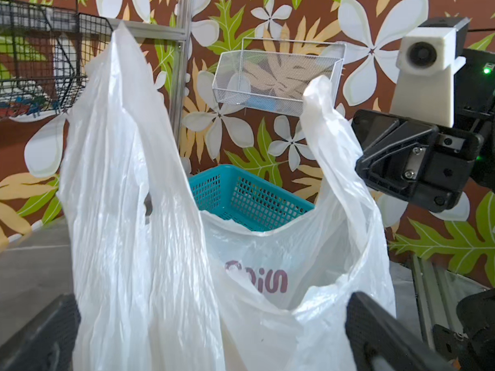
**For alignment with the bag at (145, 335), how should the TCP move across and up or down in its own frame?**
3.8 cm left, 7.1 cm down

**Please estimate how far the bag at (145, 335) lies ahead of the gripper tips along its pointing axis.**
approximately 3.5 cm

